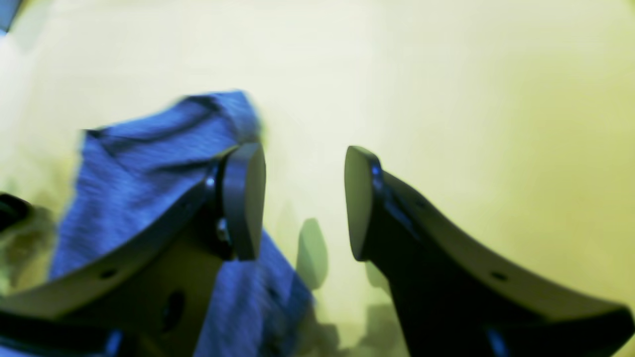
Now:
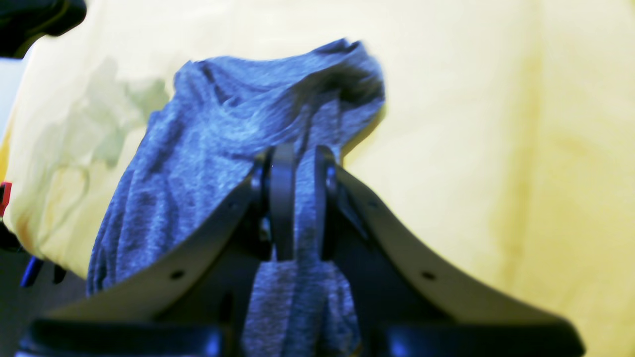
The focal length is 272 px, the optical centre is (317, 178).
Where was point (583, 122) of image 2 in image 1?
[440, 197]
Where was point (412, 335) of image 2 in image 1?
on the gripper
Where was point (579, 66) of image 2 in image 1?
[437, 151]
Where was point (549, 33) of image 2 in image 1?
[418, 122]
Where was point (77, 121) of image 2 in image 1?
[18, 163]
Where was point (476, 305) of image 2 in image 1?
on the gripper
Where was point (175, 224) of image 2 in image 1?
hidden
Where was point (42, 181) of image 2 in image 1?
out of view
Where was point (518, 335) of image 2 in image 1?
on the gripper
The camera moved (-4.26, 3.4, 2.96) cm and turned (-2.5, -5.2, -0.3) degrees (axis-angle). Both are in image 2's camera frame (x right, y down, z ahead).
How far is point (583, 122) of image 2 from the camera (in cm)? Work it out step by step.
Same point in image 1: (440, 197)
Lens distortion: small
Corrected for the turn = (440, 197) rotated by (2.5, 5.2, 0.3) degrees = (471, 186)
Parallax in x = 471 - 583 = -112 px
Pixels from centre = 471 - 317 = 154 px
Depth = (focal length · move right - pixels from centre · move ahead) / parallax = (272 · (-4.26) - 154 · 2.96) / (-112) = (-1158.72 - 455.84) / (-112) = -1614.56 / (-112) = 14.4 cm
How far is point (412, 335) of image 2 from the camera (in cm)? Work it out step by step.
Same point in image 1: it moves with the camera, so can't triangulate
Depth ≈ 3.9 cm
